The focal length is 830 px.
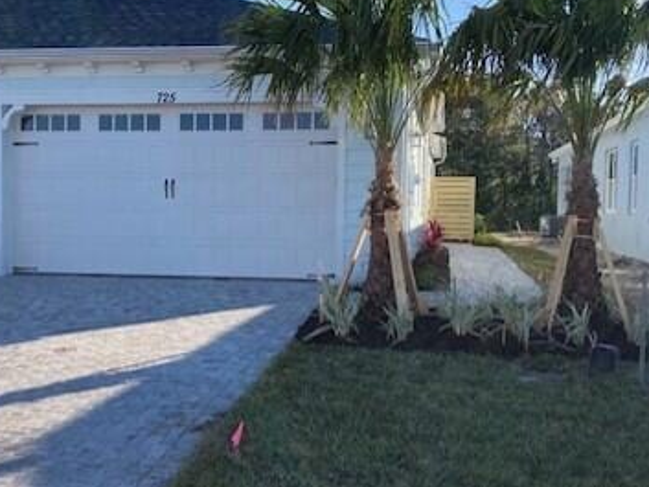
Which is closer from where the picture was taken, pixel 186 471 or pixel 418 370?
pixel 186 471

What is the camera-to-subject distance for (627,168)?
63.4 ft

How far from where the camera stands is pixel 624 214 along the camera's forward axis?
780 inches

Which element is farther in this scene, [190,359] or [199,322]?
[199,322]

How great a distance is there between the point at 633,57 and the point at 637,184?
36.8ft

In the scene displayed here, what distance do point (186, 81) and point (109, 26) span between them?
1.90m

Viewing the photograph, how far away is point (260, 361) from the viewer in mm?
6934

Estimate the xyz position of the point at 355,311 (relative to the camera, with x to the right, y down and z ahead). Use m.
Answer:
(0.30, 0.67, 8.18)

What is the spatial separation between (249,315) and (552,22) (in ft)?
13.9

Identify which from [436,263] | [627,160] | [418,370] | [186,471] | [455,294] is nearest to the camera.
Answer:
[186,471]

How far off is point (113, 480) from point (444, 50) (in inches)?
220

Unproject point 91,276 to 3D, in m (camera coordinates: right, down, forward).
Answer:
(-3.45, 0.49, 12.01)

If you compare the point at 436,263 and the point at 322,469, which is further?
the point at 436,263

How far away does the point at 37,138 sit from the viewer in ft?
39.6

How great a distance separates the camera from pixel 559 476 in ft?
14.5

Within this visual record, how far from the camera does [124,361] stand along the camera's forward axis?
273 inches

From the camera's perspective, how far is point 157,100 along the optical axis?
11.7 meters

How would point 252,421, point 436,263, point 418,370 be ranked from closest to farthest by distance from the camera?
point 252,421 < point 418,370 < point 436,263

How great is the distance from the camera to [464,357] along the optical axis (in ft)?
23.7

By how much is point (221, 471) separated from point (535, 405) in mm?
2462

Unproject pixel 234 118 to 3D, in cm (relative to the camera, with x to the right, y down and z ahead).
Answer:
(-129, -178, 1186)

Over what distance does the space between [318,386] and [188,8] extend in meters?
8.85

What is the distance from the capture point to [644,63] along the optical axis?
8.12 metres
